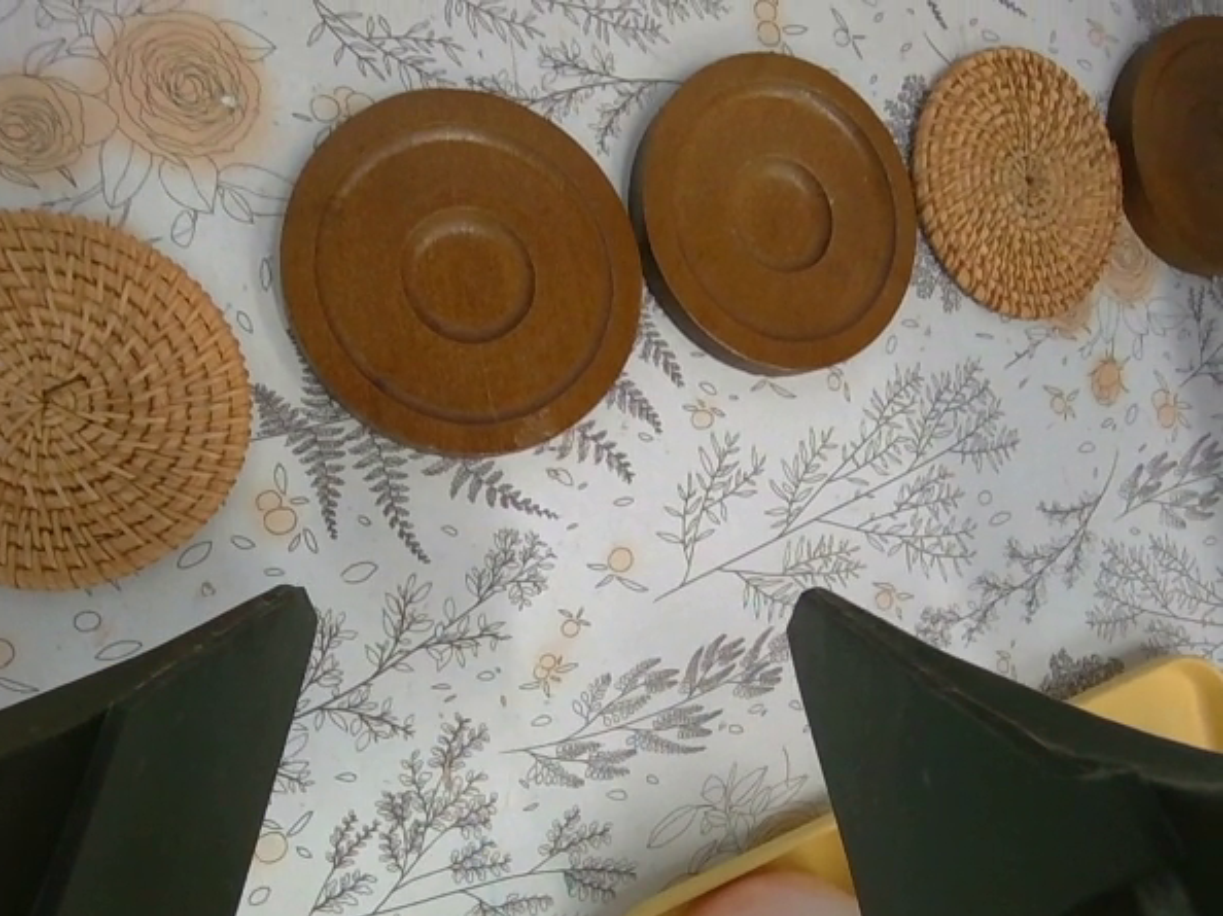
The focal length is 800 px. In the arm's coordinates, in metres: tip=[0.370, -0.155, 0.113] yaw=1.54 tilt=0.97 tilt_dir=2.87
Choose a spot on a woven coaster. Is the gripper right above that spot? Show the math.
Woven coaster: pixel (77, 379)
Spot straight below the gripper: (443, 582)
Offset right in the picture ≈ -0.099 m
Offset up in the picture ≈ 0.054 m
Picture right, in the arm's axes = (cos(yaw), sin(yaw)) = (cos(1.54), sin(1.54)) = (0.031, 1.000)
Picture up, in the arm's axes = (-sin(yaw), cos(yaw)) = (-1.000, 0.031)
Move = offset right × picture right + offset up × picture up = -0.099 × (0.031, 1.000) + 0.054 × (-1.000, 0.031) = (-0.057, -0.097) m
Target = tip + move = (0.370, -0.155) + (-0.057, -0.097) = (0.313, -0.252) m
Length of the move = √((-0.057)² + (-0.097)²) = 0.113 m
Lined up (within 0.02 m)? 0.113 ≥ 0.02, so no
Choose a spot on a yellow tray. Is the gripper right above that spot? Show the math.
Yellow tray: pixel (1170, 698)
Spot straight below the gripper: (443, 582)
Offset right in the picture ≈ 0.311 m
Offset up in the picture ≈ -0.052 m
Picture right, in the arm's axes = (cos(yaw), sin(yaw)) = (cos(1.54), sin(1.54)) = (0.031, 1.000)
Picture up, in the arm's axes = (-sin(yaw), cos(yaw)) = (-1.000, 0.031)
Move = offset right × picture right + offset up × picture up = 0.311 × (0.031, 1.000) + (-0.052) × (-1.000, 0.031) = (0.062, 0.309) m
Target = tip + move = (0.370, -0.155) + (0.062, 0.309) = (0.432, 0.154) m
Length of the move = √(0.062² + 0.309²) = 0.315 m
Lined up (within 0.02 m)? 0.315 ≥ 0.02, so no
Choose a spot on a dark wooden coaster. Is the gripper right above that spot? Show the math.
Dark wooden coaster: pixel (462, 268)
Spot straight below the gripper: (443, 582)
Offset right in the picture ≈ 0.002 m
Offset up in the picture ≈ 0.094 m
Picture right, in the arm's axes = (cos(yaw), sin(yaw)) = (cos(1.54), sin(1.54)) = (0.031, 1.000)
Picture up, in the arm's axes = (-sin(yaw), cos(yaw)) = (-1.000, 0.031)
Move = offset right × picture right + offset up × picture up = 0.002 × (0.031, 1.000) + 0.094 × (-1.000, 0.031) = (-0.094, 0.005) m
Target = tip + move = (0.370, -0.155) + (-0.094, 0.005) = (0.276, -0.150) m
Length of the move = √((-0.094)² + 0.005²) = 0.094 m
Lined up (within 0.02 m)? 0.094 ≥ 0.02, so no
